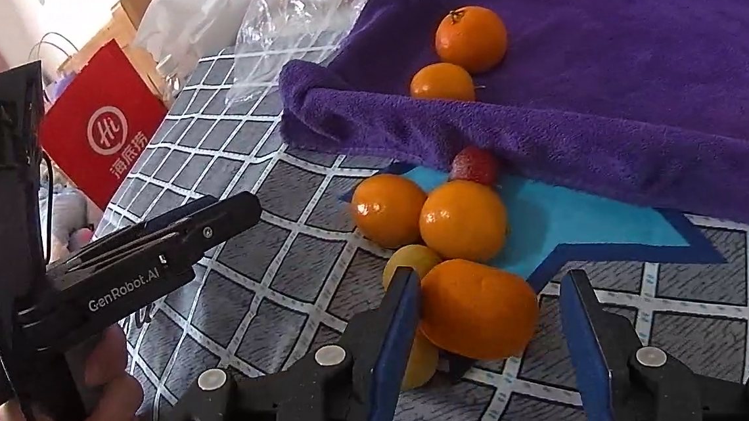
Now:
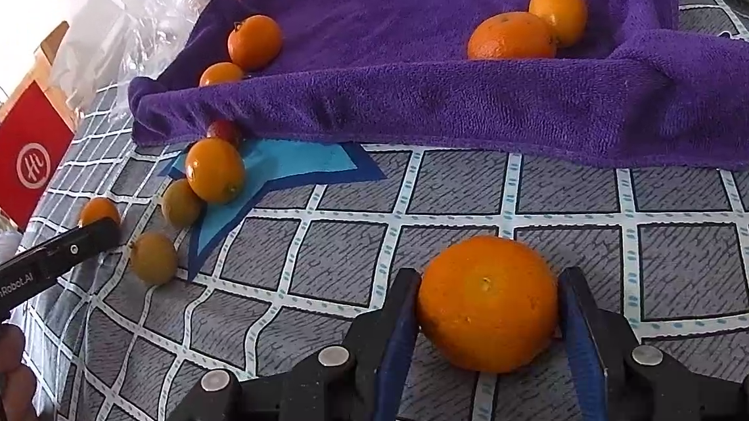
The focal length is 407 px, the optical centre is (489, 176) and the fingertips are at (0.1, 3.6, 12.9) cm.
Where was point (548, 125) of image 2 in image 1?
out of view
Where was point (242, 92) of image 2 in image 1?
[528, 124]
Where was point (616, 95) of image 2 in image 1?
out of view
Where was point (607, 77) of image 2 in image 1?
out of view
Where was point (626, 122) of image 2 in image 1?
out of view
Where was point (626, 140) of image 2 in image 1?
out of view
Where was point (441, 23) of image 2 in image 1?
[712, 67]
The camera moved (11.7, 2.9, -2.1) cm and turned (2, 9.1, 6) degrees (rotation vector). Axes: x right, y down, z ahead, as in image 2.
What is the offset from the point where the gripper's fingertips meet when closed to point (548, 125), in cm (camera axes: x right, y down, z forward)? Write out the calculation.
In image 1: out of view, so can't triangulate
Depth by eye ≈ 15.3 cm
Right of the camera = (x - centre x) × depth / focal length = (548 - 489) × 15.3 / 407 = 2.2 cm
Down from the camera = (y - centre y) × depth / focal length = (125 - 176) × 15.3 / 407 = -1.9 cm
Offset = (right, down, depth) - fingertips = (2.2, -1.9, 15.3) - (0.1, 3.6, 12.9) = (2.1, -5.5, 2.4) cm
Between the fingers? no
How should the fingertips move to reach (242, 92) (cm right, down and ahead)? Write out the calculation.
In image 1: (528, 124)
Lens distortion: too large to triangulate
Depth by eye ≈ 17.9 cm
Right of the camera ≈ -12.8 cm
Down from the camera ≈ -4.4 cm
Offset = (right, down, depth) - fingertips = (-12.8, -4.4, 17.9) - (0.1, 3.6, 12.9) = (-12.9, -8.0, 5.0) cm
Between the fingers? no
